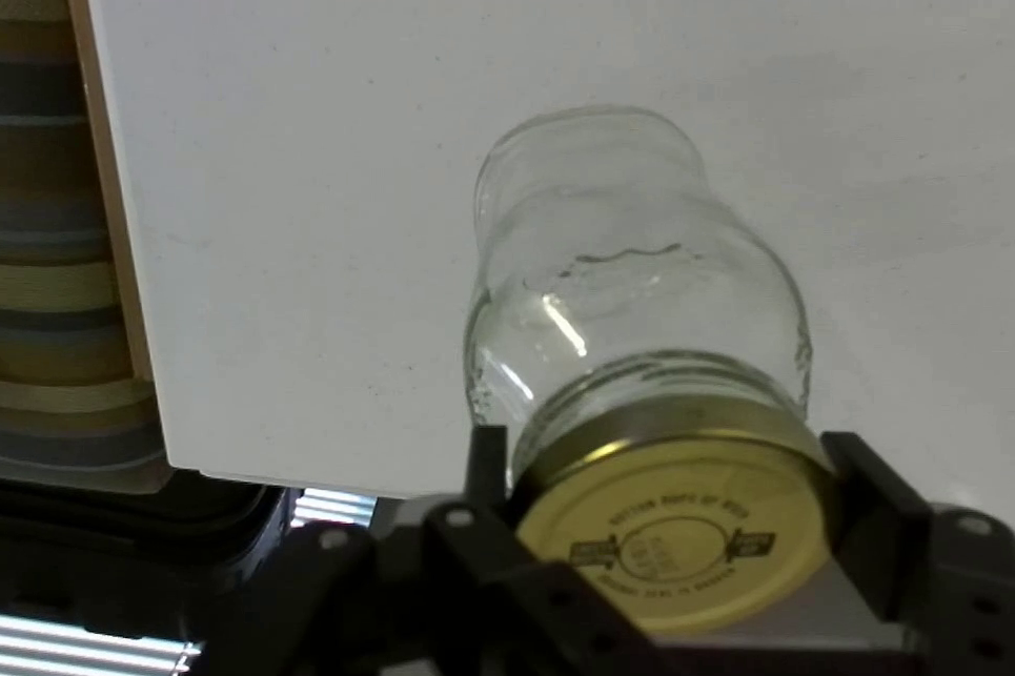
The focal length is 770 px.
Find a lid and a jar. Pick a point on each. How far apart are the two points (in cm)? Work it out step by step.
Lid: at (676, 492), depth ≈ 13.9 cm
Jar: at (638, 334), depth ≈ 15.7 cm
Gap in the image plane ≈ 3.0 cm
Depth gap = 15.7 − 13.9 = 1.8 cm
Straight-line distance = √(gap in the image plane² + depth gap²) = √(3.0² + 1.8²) = 3.5 cm
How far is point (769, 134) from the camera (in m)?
0.294
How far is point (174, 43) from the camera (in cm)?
28.3
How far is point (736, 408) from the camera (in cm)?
13.8
